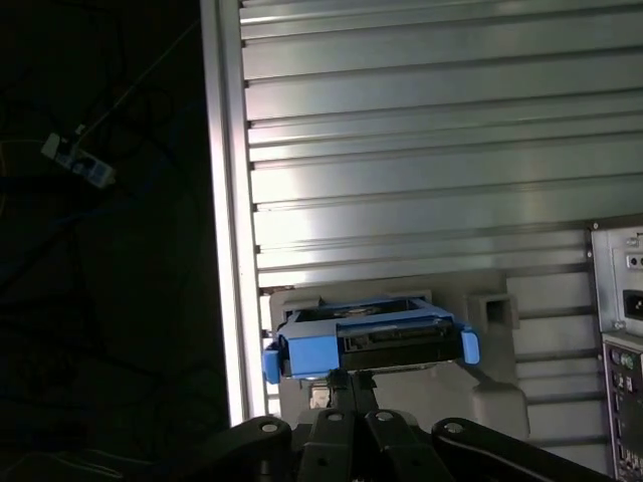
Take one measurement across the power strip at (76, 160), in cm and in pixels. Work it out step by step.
Actual size ≈ 23.9 cm
Opposite edges: (46, 141), (113, 183)
Apparent size = √((113 - 46)² + (183 - 141)²) = 79 px
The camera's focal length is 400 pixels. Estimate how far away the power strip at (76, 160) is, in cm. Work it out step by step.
Depth = focal length · actual size / apparent size = 400 · 23.9 / 79 = 121.0 cm
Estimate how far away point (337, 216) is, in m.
0.37
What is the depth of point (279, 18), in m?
0.38
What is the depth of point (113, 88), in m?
1.22
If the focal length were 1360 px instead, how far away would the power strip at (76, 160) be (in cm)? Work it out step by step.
Depth = focal length · actual size / apparent size = 1360 · 23.9 / 79 = 411.4 cm
